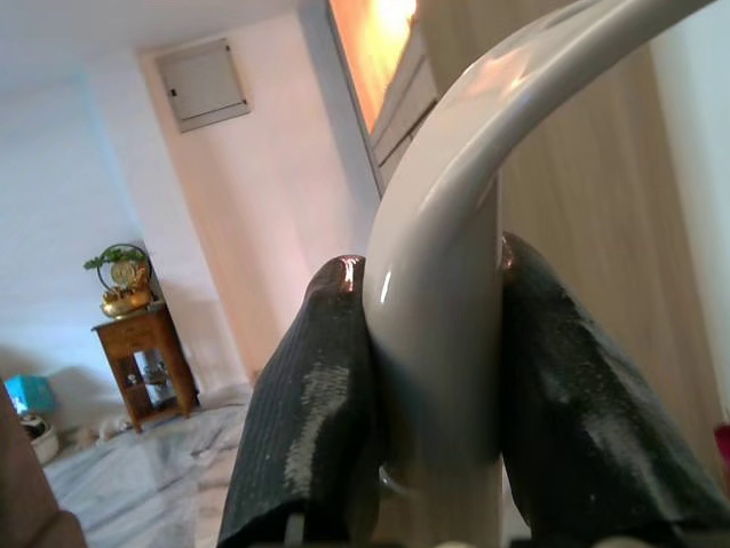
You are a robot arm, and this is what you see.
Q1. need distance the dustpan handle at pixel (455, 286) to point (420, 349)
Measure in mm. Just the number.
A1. 10

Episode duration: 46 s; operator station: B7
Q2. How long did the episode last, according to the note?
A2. 46 s

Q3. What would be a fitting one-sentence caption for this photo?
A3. A gripper grasps a glossy, curved pale handle in a room with a small wooden stand against the far wall.

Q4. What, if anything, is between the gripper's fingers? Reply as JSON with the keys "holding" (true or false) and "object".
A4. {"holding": true, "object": "curved, glossy whitish handle"}

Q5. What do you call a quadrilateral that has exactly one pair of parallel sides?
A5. A trapezoid (or trapezium)

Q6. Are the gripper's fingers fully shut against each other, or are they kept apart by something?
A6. They are partly open, kept apart by the object between them.

